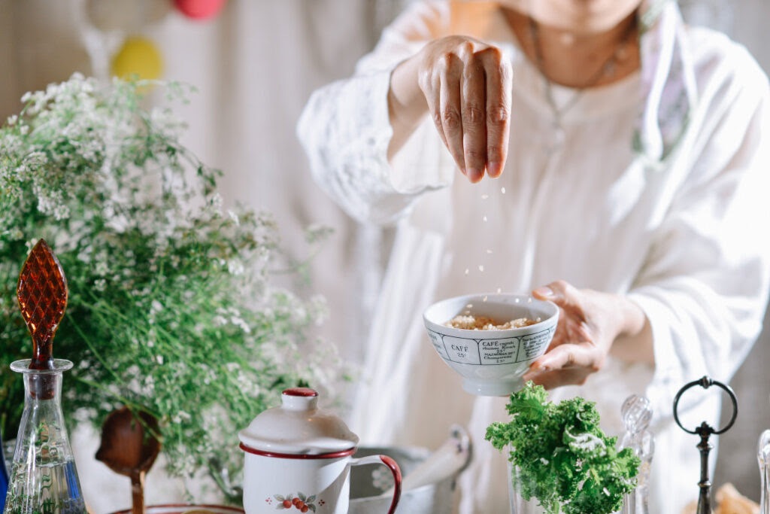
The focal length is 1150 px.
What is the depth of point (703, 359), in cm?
127.3
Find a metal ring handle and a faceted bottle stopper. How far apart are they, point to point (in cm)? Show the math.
Metal ring handle: pixel (706, 385), depth ~ 94.3 cm
Faceted bottle stopper: pixel (42, 310), depth ~ 90.5 cm
Gap in the image plane ~ 53.5 cm
Depth gap = 94.3 - 90.5 = 3.8 cm
Straight-line distance = sqrt(gap in the image plane**2 + depth gap**2) = sqrt(53.5**2 + 3.8**2) = 53.6 cm
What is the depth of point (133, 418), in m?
1.042
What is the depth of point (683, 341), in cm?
124.0
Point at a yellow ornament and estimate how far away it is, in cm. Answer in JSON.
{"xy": [137, 59], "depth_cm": 179.6}
